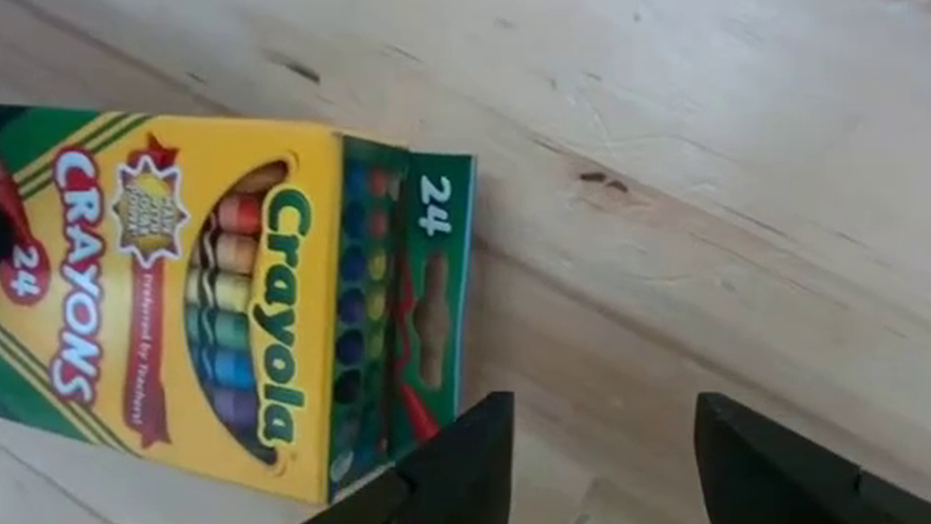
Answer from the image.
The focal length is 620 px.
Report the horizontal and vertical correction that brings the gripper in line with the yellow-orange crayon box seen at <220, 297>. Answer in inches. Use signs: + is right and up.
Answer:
[-2.9, +0.6]
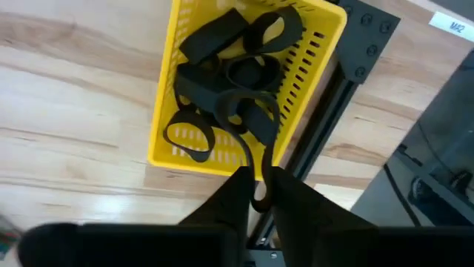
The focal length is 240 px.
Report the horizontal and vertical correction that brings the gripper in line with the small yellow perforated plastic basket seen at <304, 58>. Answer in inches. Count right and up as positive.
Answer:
[+1.7, +1.8]
